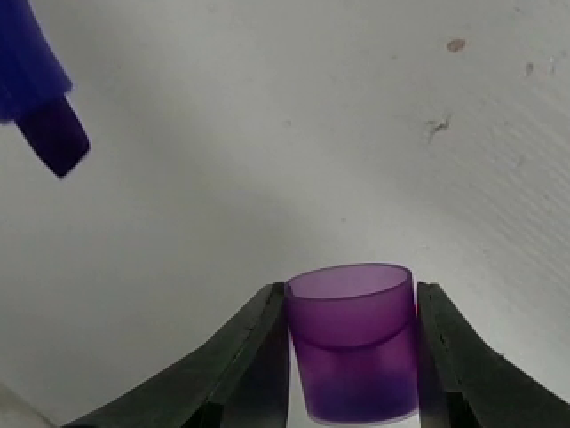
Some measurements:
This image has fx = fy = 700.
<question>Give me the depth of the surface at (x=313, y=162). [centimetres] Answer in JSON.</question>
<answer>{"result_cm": 24.2}</answer>
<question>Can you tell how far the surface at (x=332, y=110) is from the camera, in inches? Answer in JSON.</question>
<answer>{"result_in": 9.4}</answer>
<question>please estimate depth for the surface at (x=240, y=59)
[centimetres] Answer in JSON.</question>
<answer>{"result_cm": 24.4}</answer>
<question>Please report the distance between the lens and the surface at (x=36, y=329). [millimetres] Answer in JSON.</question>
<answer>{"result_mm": 283}</answer>
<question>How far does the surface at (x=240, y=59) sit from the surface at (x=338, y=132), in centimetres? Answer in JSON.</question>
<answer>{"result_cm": 4.2}</answer>
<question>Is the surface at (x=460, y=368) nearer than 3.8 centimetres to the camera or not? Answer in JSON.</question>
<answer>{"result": false}</answer>
